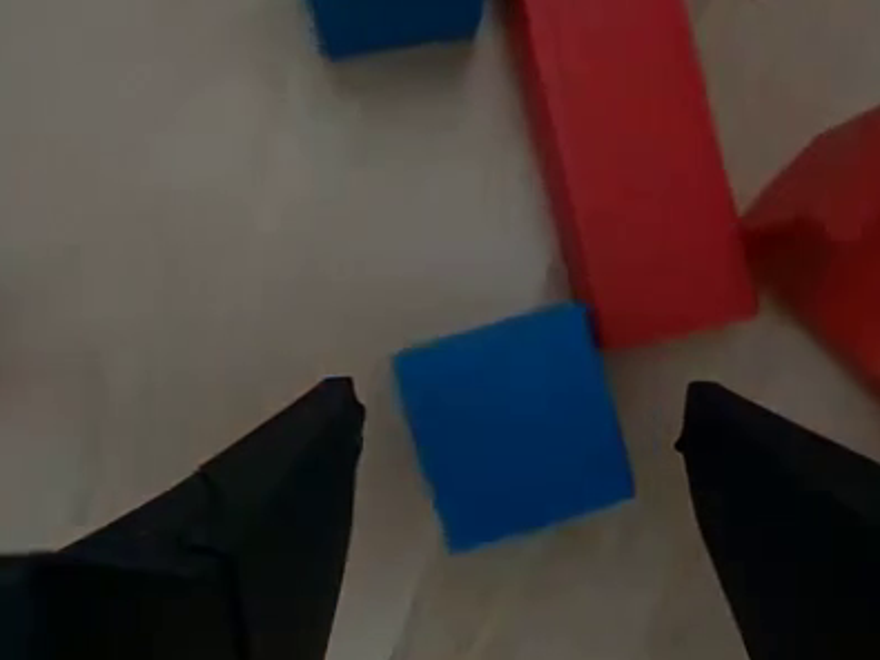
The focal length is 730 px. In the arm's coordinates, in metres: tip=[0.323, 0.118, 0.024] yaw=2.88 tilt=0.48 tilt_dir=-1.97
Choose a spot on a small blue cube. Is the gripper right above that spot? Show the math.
Small blue cube: at (513, 426)
Going straight down, the gripper lands at: (509, 409)
Error right in the image ≈ 0.000 m
Error up in the image ≈ -0.003 m
Image right, in the arm's axes = (cos(yaw), sin(yaw)) = (cos(2.88), sin(2.88)) = (-0.966, 0.259)
Image up, in the arm's axes = (-sin(yaw), cos(yaw)) = (-0.259, -0.966)
Move = error right × image right + error up × image up = 0.000 × (-0.966, 0.259) + (-0.003) × (-0.259, -0.966) = (0.001, 0.003) m
New position = tip + move = (0.323, 0.118) + (0.001, 0.003) = (0.324, 0.121) m
Distance to move = √(0.001² + 0.003²) = 0.003 m
Lined up (within 0.02 m)? 0.003 < 0.02, so yes
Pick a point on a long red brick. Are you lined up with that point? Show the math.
Long red brick: at (618, 108)
Going straight down, the gripper lands at: (509, 409)
Error right in the image ≈ 0.020 m
Error up in the image ≈ 0.051 m
Image right, in the arm's axes = (cos(yaw), sin(yaw)) = (cos(2.88), sin(2.88)) = (-0.966, 0.259)
Image up, in the arm's axes = (-sin(yaw), cos(yaw)) = (-0.259, -0.966)
Move = error right × image right + error up × image up = 0.020 × (-0.966, 0.259) + 0.051 × (-0.259, -0.966) = (-0.033, -0.044) m
New position = tip + move = (0.323, 0.118) + (-0.033, -0.044) = (0.290, 0.074) m
Distance to move = √((-0.033)² + (-0.044)²) = 0.055 m
Lined up (within 0.02 m)? 0.055 ≥ 0.02, so no
